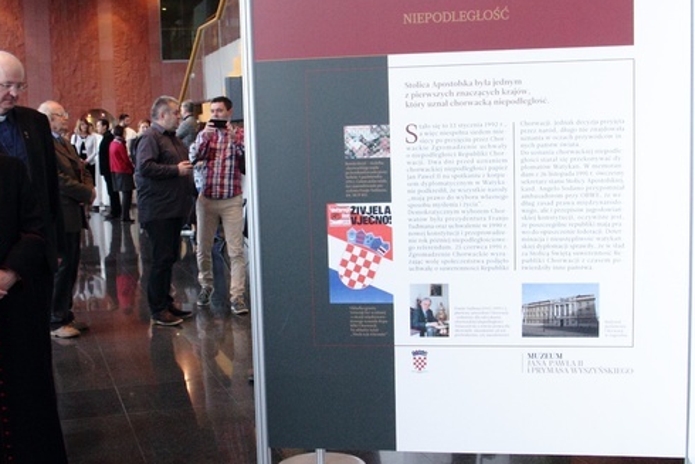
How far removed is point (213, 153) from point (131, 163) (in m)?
7.53

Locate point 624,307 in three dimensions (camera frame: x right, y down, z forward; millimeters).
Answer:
(698, 190, 2381)

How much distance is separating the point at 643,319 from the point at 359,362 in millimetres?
729

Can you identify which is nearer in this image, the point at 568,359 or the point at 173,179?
the point at 568,359

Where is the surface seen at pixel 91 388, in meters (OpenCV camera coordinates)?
(-1.49, 0.91, 5.30)

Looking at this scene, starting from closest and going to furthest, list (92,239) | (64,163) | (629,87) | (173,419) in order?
1. (629,87)
2. (173,419)
3. (64,163)
4. (92,239)

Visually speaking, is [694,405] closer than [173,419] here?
Yes

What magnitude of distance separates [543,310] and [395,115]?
0.63 metres

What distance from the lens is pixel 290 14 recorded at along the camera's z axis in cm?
237

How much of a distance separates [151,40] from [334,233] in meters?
21.0

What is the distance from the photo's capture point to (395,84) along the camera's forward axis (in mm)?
2377

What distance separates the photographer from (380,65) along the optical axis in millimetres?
2378

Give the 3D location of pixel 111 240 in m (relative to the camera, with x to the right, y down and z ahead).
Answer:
(-3.28, 0.12, 12.69)

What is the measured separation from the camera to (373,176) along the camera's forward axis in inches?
95.2

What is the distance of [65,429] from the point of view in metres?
4.57

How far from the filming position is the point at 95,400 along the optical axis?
505 centimetres

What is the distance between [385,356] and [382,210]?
1.28ft

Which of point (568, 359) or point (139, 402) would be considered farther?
point (139, 402)

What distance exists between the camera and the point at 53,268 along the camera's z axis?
12.5ft

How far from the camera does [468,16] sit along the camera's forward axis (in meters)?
2.34

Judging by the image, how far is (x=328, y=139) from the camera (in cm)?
242

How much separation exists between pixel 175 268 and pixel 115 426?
535cm

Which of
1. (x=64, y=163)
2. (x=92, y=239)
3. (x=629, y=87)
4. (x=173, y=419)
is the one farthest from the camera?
(x=92, y=239)
